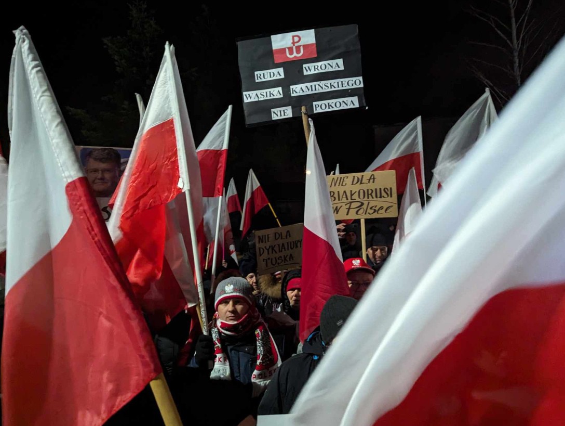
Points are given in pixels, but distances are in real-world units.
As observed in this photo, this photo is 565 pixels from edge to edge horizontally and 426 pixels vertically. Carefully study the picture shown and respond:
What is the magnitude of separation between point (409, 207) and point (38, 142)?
417cm

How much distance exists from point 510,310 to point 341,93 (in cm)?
443

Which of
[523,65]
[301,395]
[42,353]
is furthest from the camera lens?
[523,65]

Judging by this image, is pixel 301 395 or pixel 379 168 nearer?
pixel 301 395

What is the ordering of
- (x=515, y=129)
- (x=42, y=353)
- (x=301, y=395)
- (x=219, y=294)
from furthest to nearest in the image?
(x=219, y=294), (x=42, y=353), (x=301, y=395), (x=515, y=129)

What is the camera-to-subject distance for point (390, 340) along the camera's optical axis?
90cm

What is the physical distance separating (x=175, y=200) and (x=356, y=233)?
4603mm

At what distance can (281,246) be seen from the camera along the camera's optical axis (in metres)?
5.01

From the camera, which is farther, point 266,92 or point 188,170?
point 266,92

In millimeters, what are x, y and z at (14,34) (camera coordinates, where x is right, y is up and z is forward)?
(-1017, 680, 1962)

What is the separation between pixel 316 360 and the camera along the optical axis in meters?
2.32

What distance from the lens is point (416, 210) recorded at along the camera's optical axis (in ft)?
17.3

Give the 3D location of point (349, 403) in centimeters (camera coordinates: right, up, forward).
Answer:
(13, -36, 96)

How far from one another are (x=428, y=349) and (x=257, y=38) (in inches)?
186

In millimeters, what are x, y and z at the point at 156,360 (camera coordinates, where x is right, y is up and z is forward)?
(-380, -443, 1555)

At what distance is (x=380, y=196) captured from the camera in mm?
4718

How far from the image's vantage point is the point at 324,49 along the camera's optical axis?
203 inches

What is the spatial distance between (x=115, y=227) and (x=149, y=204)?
28 centimetres

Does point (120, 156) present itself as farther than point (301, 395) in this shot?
Yes

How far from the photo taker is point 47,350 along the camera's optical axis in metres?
1.62

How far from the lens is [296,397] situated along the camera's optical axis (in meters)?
2.22

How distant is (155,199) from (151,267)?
51cm

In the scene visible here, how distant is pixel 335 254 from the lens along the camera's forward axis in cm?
344
